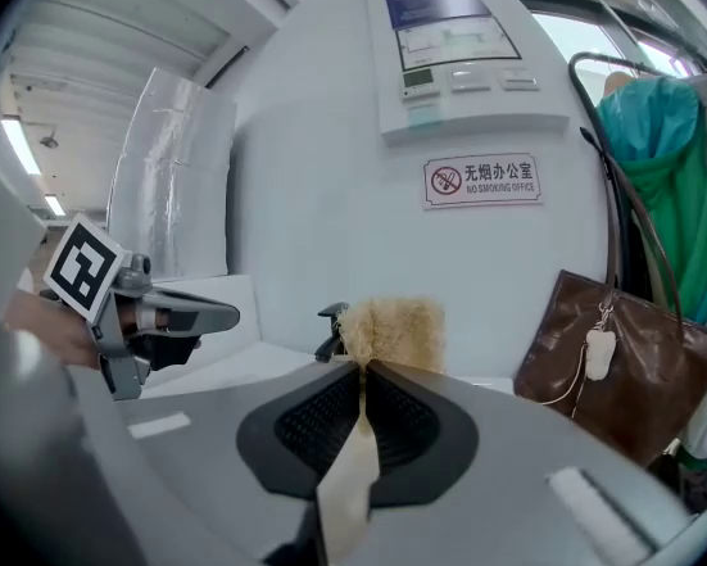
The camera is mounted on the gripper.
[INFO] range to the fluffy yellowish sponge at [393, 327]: 0.117 meters.
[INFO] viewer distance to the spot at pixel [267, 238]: 0.590 meters.
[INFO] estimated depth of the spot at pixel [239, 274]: 0.671 meters.
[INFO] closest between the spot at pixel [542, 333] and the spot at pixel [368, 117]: The spot at pixel [542, 333].
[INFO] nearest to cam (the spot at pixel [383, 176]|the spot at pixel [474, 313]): The spot at pixel [474, 313].
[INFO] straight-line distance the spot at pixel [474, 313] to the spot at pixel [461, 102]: 0.450 meters.
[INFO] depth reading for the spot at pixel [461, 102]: 0.268 meters.
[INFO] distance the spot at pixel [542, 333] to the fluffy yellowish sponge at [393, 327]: 0.392 meters.
